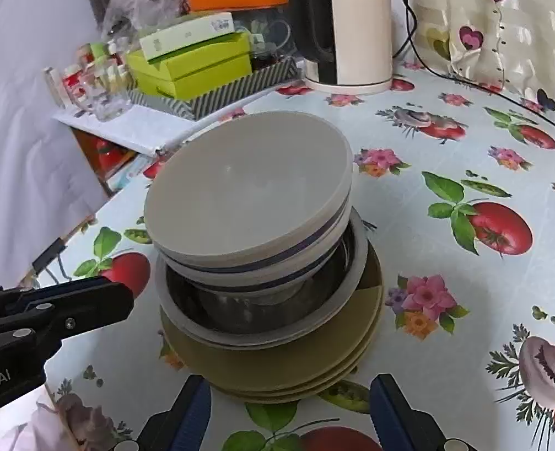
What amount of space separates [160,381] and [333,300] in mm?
138

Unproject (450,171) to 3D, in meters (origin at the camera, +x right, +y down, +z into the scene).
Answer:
(0.180, -0.064, 0.325)

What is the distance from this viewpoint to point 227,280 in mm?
149

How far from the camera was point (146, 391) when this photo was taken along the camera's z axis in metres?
0.203

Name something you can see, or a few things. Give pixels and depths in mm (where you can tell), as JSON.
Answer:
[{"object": "round tabletop", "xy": [480, 316], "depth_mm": 204}, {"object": "blue band", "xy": [255, 262]}, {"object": "plain grey-white bowl", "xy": [246, 189], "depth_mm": 186}]

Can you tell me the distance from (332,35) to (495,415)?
0.484 meters

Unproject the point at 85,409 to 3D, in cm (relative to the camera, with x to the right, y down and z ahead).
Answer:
(-14.7, 12.9, 19.7)

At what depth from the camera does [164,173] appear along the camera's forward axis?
192 millimetres

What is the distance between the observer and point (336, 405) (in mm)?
180

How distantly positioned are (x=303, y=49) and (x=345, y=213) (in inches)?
13.78

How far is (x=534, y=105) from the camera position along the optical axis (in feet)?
1.489

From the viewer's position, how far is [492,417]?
0.500 ft

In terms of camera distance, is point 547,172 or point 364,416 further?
point 547,172

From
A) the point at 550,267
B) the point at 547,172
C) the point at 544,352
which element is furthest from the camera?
the point at 547,172

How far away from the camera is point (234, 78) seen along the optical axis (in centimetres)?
54.9

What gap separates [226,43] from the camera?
50.3cm

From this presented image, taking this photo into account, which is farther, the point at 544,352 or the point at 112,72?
the point at 112,72

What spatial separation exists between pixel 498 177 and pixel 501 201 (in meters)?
0.043
